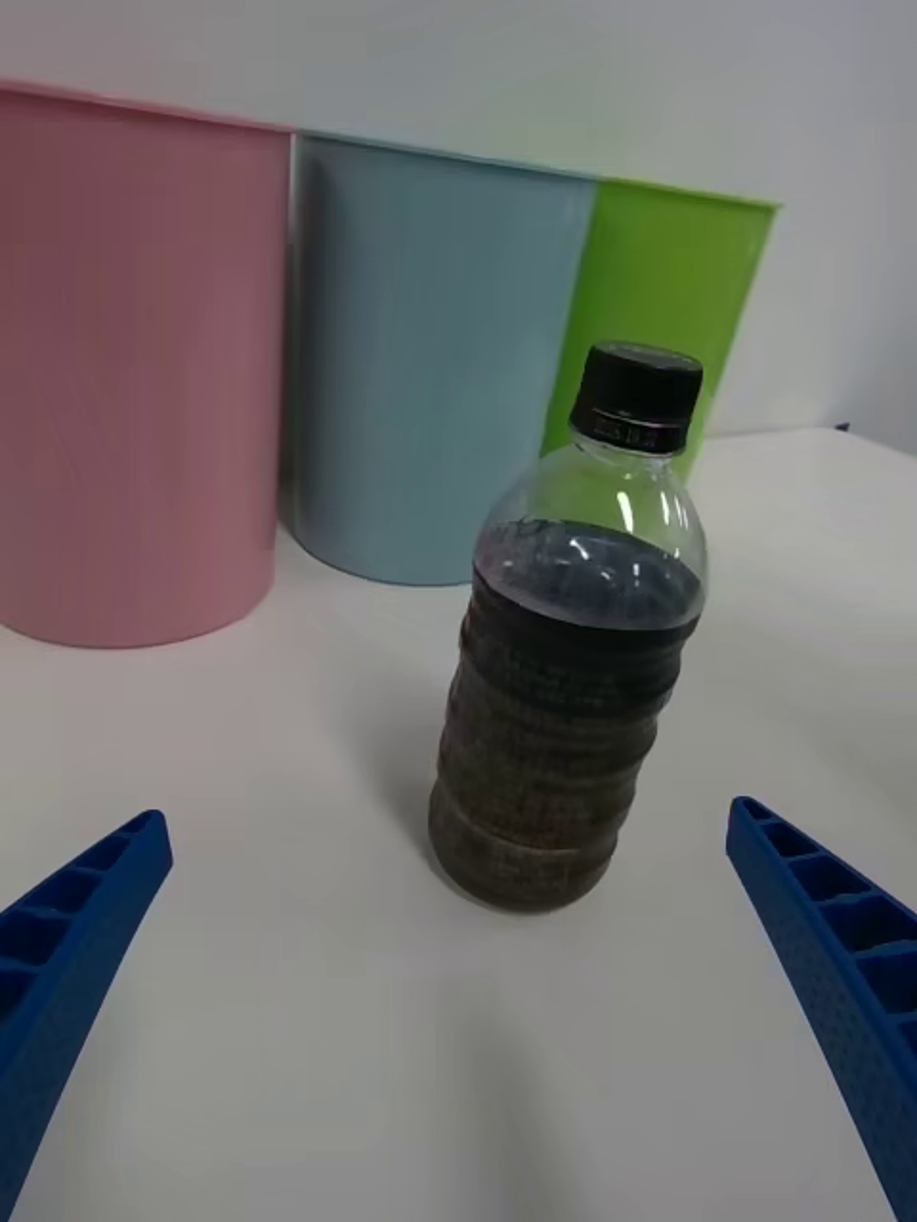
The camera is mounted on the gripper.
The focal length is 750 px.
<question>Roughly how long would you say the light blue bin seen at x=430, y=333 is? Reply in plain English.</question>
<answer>Maybe 21.6 centimeters.</answer>
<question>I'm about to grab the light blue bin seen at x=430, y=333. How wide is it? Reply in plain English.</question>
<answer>It measures about 14.6 centimeters.</answer>
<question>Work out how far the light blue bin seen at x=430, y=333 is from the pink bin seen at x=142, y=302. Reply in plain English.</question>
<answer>Close to 13.8 centimeters.</answer>
